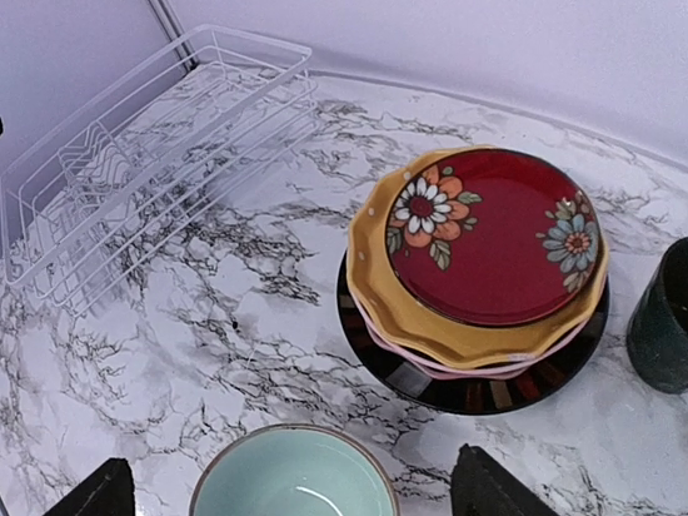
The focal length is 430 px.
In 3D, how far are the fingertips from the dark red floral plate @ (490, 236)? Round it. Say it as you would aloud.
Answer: twenty-five centimetres
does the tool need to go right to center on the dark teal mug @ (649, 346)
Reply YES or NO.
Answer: YES
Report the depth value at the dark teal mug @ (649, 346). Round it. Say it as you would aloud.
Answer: twenty-two centimetres
